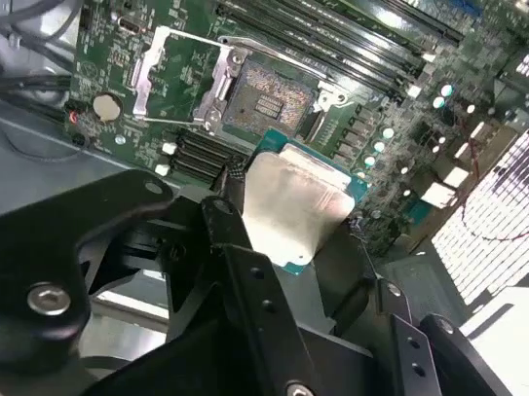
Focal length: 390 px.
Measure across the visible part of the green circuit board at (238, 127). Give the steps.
Physical span ≈ 31.6 cm
Opposite edges: (68, 127), (473, 127)
Span in the image = 473 − 68 = 405 px
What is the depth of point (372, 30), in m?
0.260
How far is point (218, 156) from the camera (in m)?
0.318
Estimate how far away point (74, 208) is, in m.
0.081
